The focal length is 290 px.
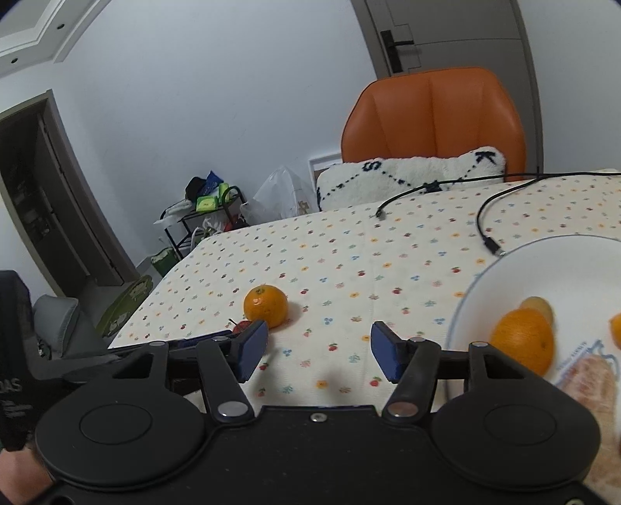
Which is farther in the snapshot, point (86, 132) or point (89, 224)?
point (89, 224)

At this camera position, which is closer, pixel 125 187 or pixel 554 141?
pixel 554 141

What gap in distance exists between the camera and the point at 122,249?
2.212 meters

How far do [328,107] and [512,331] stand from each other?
60.06 inches

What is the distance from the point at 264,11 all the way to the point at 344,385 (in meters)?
1.709

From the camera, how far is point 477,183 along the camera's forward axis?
1.691 ft

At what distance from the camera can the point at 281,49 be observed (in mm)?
1245

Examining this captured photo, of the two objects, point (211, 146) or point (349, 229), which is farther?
point (211, 146)

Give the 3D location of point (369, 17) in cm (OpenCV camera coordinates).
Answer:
(24.6, -117.2, 104.4)

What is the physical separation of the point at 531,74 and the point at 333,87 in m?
1.084

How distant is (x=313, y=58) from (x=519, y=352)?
1.570 m

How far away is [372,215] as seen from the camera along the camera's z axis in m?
0.359

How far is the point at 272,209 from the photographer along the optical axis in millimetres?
1533

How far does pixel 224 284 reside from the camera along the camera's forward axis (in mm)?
329

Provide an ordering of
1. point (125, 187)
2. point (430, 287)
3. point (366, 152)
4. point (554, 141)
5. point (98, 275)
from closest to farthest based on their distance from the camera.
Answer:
point (430, 287)
point (366, 152)
point (554, 141)
point (125, 187)
point (98, 275)

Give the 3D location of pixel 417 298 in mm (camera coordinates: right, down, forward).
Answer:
(78, 33, 218)

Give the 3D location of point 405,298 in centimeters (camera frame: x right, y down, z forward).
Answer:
(6.9, 3.3, 22.4)

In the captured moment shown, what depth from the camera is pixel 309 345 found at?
0.215 meters

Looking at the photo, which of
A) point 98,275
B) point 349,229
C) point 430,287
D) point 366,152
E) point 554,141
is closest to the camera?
point 430,287

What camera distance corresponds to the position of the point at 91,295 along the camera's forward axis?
248.2 centimetres

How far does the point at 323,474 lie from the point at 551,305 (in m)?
0.192

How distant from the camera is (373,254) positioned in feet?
0.946

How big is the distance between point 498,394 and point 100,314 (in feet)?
9.420
